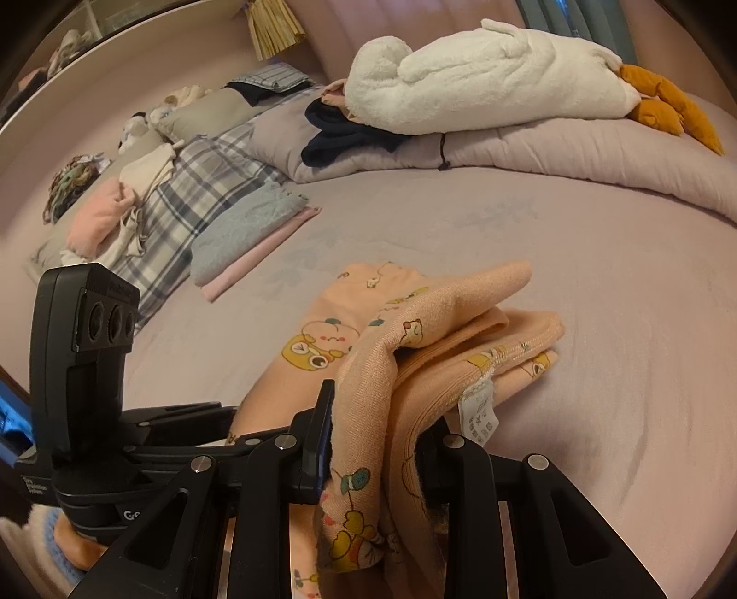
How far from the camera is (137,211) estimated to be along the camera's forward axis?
41.4 cm

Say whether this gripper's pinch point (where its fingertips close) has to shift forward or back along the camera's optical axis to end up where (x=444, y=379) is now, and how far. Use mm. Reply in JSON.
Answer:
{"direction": "back", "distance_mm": 39}

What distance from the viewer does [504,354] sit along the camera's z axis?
0.340ft

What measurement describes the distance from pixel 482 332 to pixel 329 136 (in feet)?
1.715

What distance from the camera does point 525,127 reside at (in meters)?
0.294

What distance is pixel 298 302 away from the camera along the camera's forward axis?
27.0 centimetres

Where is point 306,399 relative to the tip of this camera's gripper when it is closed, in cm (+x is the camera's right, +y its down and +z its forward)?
(-3.0, 0.6, 0.0)

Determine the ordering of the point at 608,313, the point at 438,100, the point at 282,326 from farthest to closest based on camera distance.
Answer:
the point at 438,100 → the point at 282,326 → the point at 608,313

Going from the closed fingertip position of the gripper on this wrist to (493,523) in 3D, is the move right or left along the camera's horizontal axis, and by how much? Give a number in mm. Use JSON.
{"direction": "right", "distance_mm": 26}

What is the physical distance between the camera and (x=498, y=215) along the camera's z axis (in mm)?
248

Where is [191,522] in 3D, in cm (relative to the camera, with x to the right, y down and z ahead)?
(-3.8, 4.6, 3.9)

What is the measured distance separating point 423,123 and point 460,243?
246 mm

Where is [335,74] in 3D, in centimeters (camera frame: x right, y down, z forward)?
(-12.1, -91.2, 80.0)

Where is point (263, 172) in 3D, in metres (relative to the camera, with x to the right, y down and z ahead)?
(-0.249, -0.337, 0.595)

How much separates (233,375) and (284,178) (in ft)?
1.797

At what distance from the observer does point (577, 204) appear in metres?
0.216

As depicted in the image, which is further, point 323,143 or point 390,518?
point 323,143

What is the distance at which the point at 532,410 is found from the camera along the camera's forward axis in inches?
4.79

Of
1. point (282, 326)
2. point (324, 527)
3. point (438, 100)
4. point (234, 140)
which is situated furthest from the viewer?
point (234, 140)

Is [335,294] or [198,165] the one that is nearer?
[335,294]

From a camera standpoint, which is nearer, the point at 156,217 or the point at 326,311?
the point at 326,311

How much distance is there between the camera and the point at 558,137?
10.45 inches

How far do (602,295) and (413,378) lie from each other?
157 mm

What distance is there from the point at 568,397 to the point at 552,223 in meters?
0.170

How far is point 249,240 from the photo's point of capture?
0.371 m

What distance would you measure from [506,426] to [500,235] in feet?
0.555

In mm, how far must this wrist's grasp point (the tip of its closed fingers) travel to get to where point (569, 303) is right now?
141
